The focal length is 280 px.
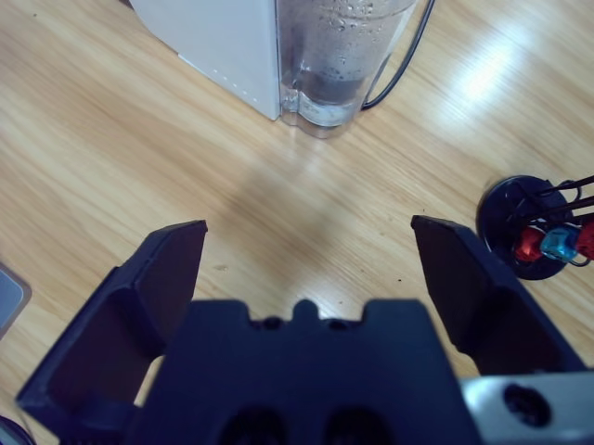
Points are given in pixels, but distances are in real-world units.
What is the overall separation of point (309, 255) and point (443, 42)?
29.4 centimetres

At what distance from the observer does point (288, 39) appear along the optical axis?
0.184m

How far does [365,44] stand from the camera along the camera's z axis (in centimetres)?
16.8

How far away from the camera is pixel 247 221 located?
0.906ft

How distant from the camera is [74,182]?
10.59 inches

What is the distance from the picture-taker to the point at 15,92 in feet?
0.904

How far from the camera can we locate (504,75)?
317 millimetres

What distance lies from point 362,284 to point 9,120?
0.400 metres

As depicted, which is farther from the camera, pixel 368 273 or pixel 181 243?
pixel 368 273

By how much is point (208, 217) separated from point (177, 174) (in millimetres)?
54

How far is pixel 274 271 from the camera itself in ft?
0.892

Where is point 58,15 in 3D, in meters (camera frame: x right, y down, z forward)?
(-0.275, -0.248, 0.291)

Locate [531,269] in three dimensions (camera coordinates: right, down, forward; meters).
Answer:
(0.233, 0.035, 0.280)

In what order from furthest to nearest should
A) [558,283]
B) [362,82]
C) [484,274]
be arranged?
[558,283] > [362,82] > [484,274]

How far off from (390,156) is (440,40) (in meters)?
0.159

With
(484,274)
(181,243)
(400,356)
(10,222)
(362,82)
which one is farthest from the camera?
(10,222)

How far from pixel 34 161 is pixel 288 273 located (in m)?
0.277

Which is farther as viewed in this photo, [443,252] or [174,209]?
[174,209]

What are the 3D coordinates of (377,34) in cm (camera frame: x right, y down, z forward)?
(4.3, -11.9, 16.1)

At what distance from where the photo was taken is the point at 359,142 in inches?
11.62

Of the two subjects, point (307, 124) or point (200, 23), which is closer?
point (200, 23)

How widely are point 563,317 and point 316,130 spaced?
0.327m

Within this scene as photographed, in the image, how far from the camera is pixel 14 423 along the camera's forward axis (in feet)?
0.758
